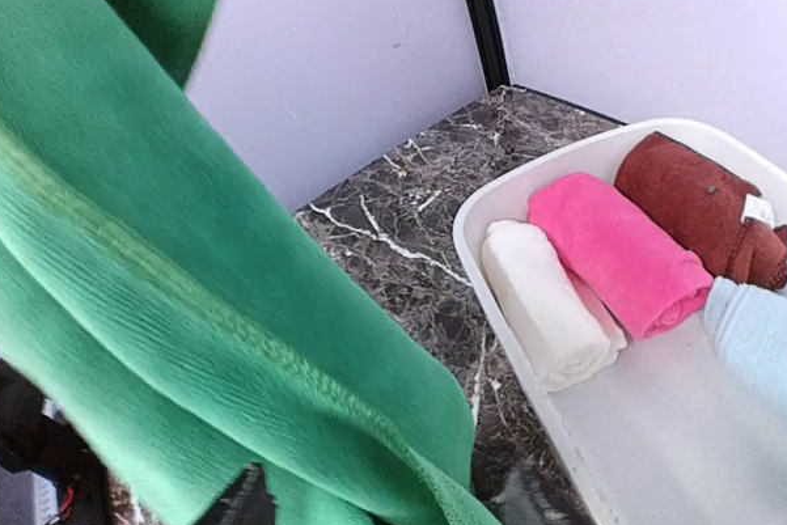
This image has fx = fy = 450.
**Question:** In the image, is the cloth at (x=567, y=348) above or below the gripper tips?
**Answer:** above

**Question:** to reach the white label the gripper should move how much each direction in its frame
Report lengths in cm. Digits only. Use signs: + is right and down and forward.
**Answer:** 27.3, -1.1, 18.4

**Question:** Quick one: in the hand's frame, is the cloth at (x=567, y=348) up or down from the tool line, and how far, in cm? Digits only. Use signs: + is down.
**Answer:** 7.5

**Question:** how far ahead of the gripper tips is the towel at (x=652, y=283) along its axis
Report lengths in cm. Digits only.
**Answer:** 16.7

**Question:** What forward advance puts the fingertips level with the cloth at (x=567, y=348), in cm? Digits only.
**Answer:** 14.9

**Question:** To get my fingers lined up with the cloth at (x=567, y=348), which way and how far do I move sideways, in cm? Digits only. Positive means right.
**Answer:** 11.0

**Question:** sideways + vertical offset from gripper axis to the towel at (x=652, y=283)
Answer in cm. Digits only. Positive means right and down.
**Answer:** 17.3, 4.0

